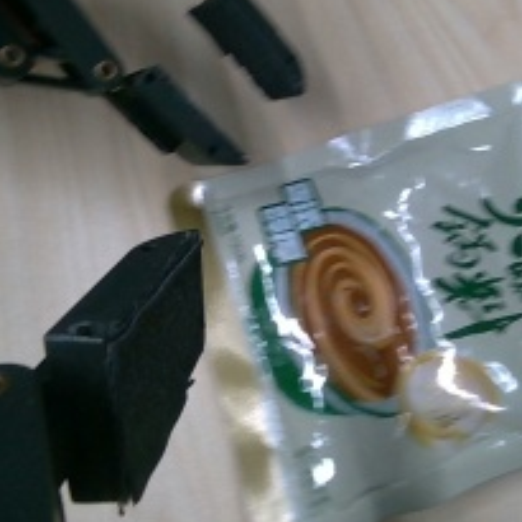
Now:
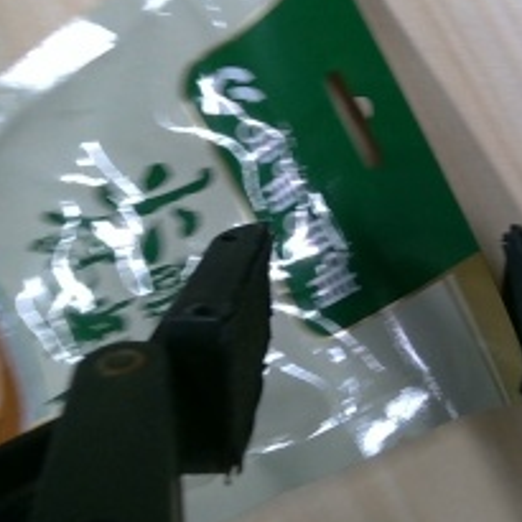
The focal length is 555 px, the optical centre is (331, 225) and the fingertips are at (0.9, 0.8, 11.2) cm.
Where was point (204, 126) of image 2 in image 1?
out of view
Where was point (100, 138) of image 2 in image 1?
[480, 170]
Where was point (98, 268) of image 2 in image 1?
[480, 252]
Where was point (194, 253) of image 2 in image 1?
out of view
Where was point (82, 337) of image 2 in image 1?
[467, 295]
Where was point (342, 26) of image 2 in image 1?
out of view
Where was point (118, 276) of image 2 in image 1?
[494, 260]
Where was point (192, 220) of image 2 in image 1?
out of view
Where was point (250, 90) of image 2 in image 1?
out of view
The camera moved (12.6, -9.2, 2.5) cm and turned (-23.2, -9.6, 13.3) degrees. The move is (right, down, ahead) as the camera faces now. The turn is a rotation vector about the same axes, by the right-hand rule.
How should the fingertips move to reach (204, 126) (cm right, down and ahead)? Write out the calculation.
Match in image 1: out of view, so can't triangulate
Depth ≈ 13.7 cm
Right of the camera = (x − centre x) × depth ÷ focal length = (204 − 331) × 13.7 ÷ 555 = -3.1 cm
Down from the camera = (y − centre y) × depth ÷ focal length = (126 − 225) × 13.7 ÷ 555 = -2.4 cm
Offset = (right, down, depth) − fingertips = (-3.1, -2.4, 13.7) − (0.9, 0.8, 11.2) = (-4.0, -3.2, 2.5) cm
Between the fingers? no
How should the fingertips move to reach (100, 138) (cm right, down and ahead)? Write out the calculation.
Match in image 1: (480, 170)
Lens distortion: small
With the camera's turn undone = (480, 170) rotated by (23.2, 9.6, -13.3) degrees = (568, -148)
Disparity in x = 568 − 100 = 468 px
Pixels from centre = 568 − 331 = 237 px
Depth = (focal length × move right − pixels from centre × move ahead) ÷ disparity = (555 × 12.6 − 237 × 2.5) ÷ 468 = (6993 − 592.5) ÷ 468 = 6400.5 ÷ 468 = 13.7 cm
Right of the camera = (x − centre x) × depth ÷ focal length = (100 − 331) × 13.7 ÷ 555 = -5.7 cm
Down from the camera = (y − centre y) × depth ÷ focal length = (138 − 225) × 13.7 ÷ 555 = -2.1 cm
Offset = (right, down, depth) − fingertips = (-5.7, -2.1, 13.7) − (0.9, 0.8, 11.2) = (-6.6, -2.9, 2.5) cm
Between the fingers? no
